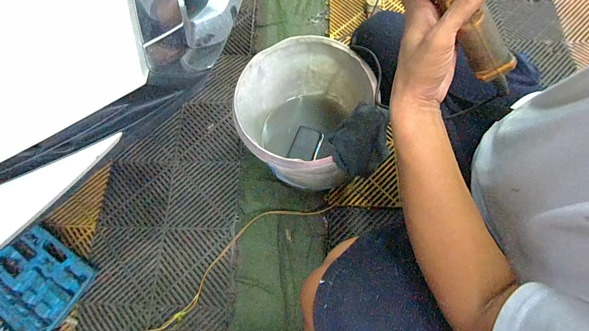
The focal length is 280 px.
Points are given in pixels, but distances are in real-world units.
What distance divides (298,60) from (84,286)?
0.797 metres

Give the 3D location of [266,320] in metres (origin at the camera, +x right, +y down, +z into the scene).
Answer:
(-0.071, 0.391, 0.712)

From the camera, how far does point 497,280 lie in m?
0.267

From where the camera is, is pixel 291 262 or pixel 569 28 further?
pixel 569 28

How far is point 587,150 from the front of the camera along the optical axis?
24.6cm

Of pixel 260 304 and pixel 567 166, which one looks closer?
pixel 567 166

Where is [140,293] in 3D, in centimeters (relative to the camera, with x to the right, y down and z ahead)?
(-40.4, 33.7, 73.9)

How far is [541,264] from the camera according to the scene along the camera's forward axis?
0.295 meters

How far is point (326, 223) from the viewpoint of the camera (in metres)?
0.794

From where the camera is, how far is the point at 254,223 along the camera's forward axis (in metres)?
0.800

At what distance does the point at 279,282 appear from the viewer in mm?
755

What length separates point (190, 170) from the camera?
0.848 m

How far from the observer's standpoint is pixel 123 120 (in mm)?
415

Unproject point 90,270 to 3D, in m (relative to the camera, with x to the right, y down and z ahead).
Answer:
(-0.545, 0.279, 0.751)

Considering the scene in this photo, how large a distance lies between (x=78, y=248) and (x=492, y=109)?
1028 millimetres

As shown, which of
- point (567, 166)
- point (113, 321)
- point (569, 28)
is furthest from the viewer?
point (569, 28)

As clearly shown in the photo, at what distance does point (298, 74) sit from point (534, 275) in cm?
60.2

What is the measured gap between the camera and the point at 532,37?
962 millimetres

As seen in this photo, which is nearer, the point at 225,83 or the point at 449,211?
the point at 449,211

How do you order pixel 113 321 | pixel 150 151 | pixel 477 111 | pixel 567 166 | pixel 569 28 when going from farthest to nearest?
1. pixel 569 28
2. pixel 150 151
3. pixel 113 321
4. pixel 477 111
5. pixel 567 166

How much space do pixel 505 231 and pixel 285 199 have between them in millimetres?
555

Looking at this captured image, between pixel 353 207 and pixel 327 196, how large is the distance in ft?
0.260

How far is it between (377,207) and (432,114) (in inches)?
20.00
